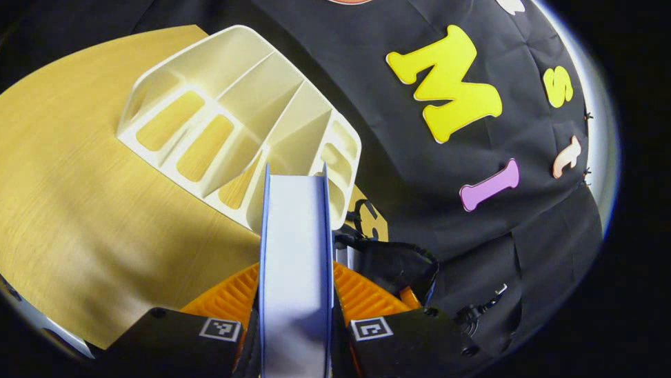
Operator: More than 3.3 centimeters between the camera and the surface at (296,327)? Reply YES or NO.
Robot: YES
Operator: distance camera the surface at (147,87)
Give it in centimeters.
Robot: 14.5 centimeters
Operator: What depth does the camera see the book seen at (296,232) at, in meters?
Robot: 0.104 meters
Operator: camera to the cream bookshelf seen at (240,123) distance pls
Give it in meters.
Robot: 0.387 meters
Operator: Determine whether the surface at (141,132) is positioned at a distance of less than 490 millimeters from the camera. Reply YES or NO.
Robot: YES
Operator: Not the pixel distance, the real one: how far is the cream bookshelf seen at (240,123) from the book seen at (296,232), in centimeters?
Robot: 37.3 centimeters
